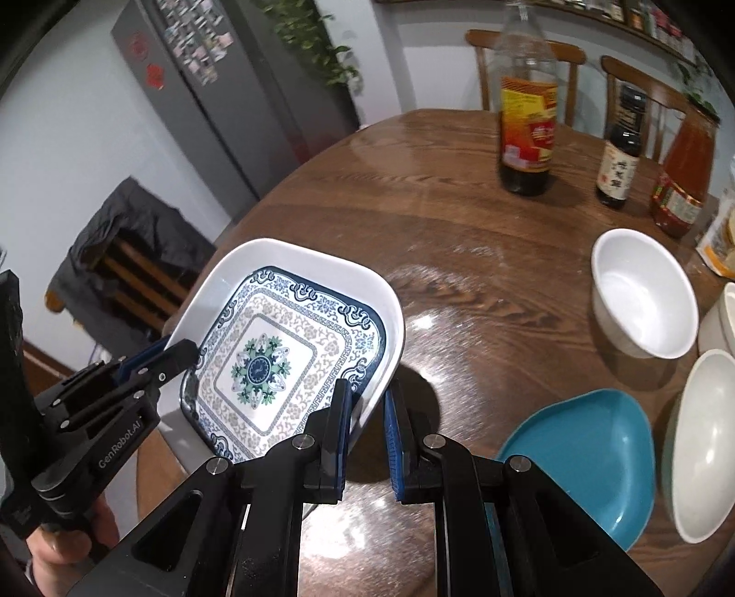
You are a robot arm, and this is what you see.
how much further is the surface at (132, 293) than the surface at (260, 420) from the cam
Roughly is fine.

489 mm

Seen from the camera, which is farther off, the surface at (580, 216) or the surface at (228, 173)?

the surface at (228, 173)

Quick check: how far is the surface at (260, 420) from the surface at (542, 381)? Roughly is fine.

189 mm

closest to cam between the surface at (364, 525) and the surface at (419, 348)?

the surface at (364, 525)

